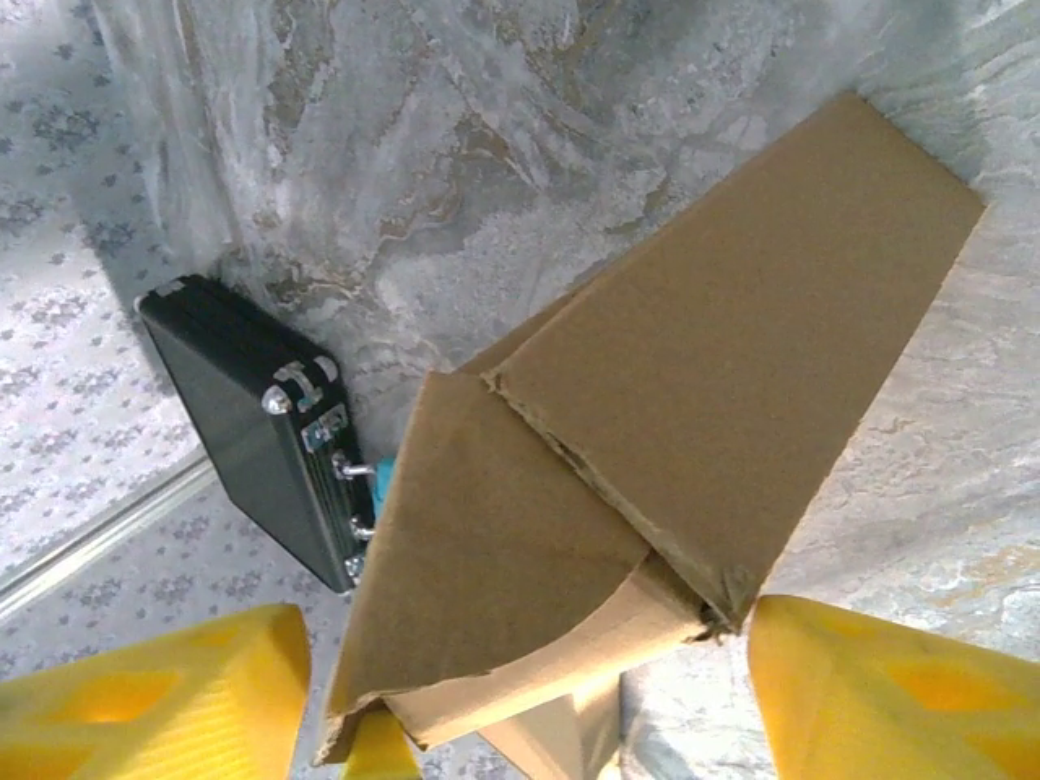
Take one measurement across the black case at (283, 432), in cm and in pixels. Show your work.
Real size ≈ 30.9 cm
Endpoints: (209, 279), (351, 571)
Apparent size = √((351 − 209)² + (571 − 279)²) = 325 px
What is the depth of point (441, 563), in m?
0.091
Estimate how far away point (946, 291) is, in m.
0.196
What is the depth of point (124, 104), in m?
0.495
